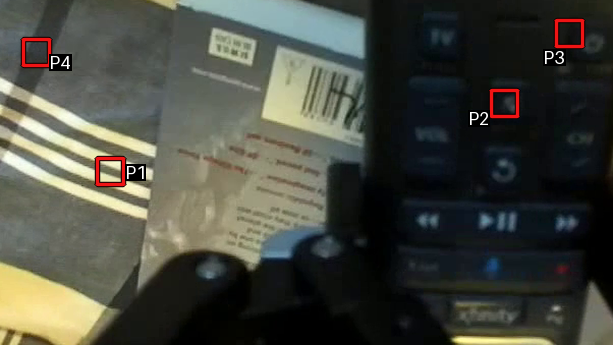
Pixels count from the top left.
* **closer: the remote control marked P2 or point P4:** The remote control marked P2
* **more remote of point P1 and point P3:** Point P1
